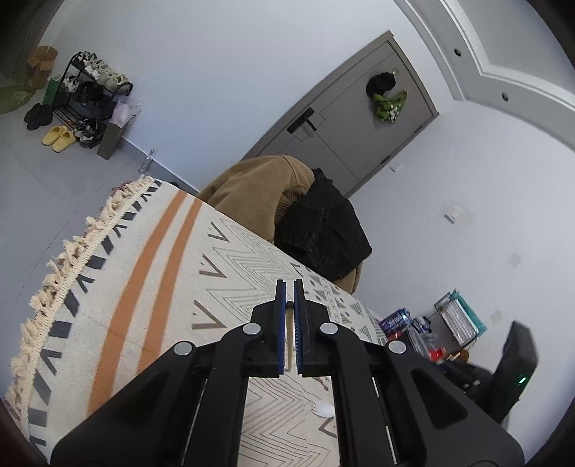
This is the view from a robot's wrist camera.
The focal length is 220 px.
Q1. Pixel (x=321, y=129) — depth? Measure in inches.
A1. ~58.9 in

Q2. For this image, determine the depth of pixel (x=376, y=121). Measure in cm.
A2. ~149.3 cm

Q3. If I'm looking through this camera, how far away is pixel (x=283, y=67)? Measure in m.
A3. ~1.182 m

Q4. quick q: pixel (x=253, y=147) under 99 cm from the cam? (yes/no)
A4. no

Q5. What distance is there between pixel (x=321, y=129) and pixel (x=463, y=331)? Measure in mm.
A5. ~1526 mm

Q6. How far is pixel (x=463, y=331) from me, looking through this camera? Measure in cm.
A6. ~61.2 cm

